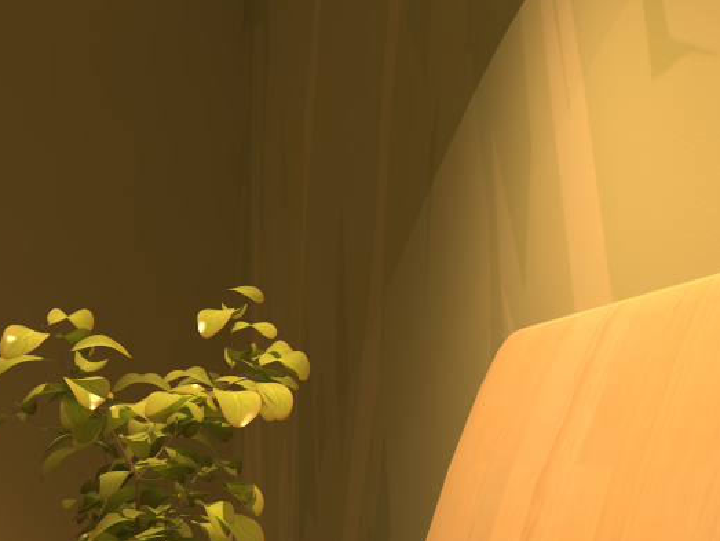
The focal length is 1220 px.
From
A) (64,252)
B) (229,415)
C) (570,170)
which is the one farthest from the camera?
(64,252)

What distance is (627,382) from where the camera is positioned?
1.02 m

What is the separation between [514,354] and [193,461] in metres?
0.39

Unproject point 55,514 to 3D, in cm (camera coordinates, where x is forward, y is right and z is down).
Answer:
(398, -98, 78)

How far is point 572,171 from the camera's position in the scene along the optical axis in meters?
1.40

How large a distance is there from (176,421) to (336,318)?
1193 millimetres

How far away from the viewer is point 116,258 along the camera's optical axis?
4.14 m

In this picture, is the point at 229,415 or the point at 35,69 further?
the point at 35,69

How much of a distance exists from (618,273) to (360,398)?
1164 mm

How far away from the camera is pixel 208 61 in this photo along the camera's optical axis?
4.32m

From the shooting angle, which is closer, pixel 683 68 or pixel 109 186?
pixel 683 68

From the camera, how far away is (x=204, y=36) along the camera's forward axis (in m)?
4.33

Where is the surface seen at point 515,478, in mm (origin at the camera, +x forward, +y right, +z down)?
(1171, 148, 197)

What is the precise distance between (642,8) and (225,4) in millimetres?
3290

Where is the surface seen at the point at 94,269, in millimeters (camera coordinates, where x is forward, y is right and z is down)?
(4119, -892, -6)

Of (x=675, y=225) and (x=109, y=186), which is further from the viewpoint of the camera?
(x=109, y=186)

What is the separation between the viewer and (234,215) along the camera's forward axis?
4.26m

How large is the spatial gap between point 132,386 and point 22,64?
1.16 metres

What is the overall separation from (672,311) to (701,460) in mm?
189

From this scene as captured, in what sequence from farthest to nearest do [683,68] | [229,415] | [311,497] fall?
[311,497] → [229,415] → [683,68]

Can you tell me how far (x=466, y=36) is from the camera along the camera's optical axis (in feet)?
5.94

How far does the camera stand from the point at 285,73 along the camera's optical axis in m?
3.41

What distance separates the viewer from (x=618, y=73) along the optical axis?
4.23ft
